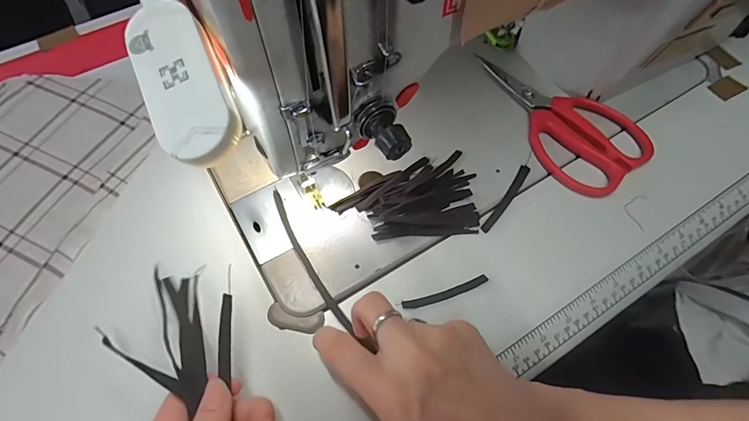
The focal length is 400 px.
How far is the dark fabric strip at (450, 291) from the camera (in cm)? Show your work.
Endpoints: (402, 307), (488, 278)
Real size: about 6.7 cm
Size in pixels = sqrt((488 - 402)^2 + (307 - 278)^2) = 91 px
Distance = focal length * real size / size in pixels = 400 * 6.7 / 91 = 29.5 cm
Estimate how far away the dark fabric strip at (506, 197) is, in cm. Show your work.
Endpoints: (528, 166), (484, 232)
Real size: about 6.6 cm
Size in pixels = sqrt((528 - 484)^2 + (232 - 166)^2) = 79 px
Distance = focal length * real size / size in pixels = 400 * 6.6 / 79 = 33.4 cm
